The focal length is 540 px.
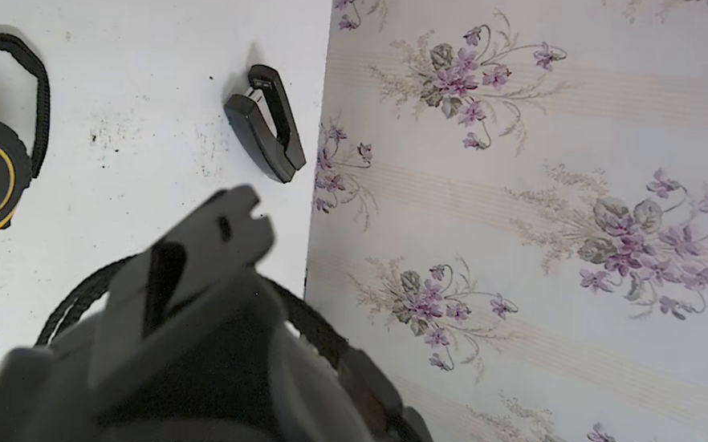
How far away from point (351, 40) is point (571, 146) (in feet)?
0.791

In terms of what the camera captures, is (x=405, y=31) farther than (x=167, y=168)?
Yes

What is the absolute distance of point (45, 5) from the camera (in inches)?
10.49

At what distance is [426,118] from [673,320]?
10.43 inches

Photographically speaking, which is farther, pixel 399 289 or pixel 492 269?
pixel 399 289

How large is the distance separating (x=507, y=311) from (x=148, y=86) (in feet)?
1.398

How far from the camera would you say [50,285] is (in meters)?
0.319

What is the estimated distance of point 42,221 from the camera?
302 mm

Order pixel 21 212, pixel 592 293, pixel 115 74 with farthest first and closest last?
pixel 592 293
pixel 115 74
pixel 21 212

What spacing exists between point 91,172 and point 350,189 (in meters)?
0.377

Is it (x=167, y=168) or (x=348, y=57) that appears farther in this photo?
(x=348, y=57)

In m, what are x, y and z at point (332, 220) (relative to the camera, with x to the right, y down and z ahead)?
(-0.032, -0.003, 0.685)

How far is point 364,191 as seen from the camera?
65.7cm

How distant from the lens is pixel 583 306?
1.904ft

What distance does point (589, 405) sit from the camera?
1.966 ft

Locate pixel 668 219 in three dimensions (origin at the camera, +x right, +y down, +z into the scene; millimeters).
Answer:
(251, -6, 533)

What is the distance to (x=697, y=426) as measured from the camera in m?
0.563

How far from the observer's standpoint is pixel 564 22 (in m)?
0.528

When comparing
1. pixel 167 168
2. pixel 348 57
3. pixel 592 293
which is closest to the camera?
pixel 167 168

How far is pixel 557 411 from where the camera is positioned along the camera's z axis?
615 millimetres

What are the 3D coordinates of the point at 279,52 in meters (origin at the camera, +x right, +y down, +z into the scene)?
(-0.068, -0.143, 0.475)

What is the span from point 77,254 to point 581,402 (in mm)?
492

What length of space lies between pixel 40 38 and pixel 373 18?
1.317ft
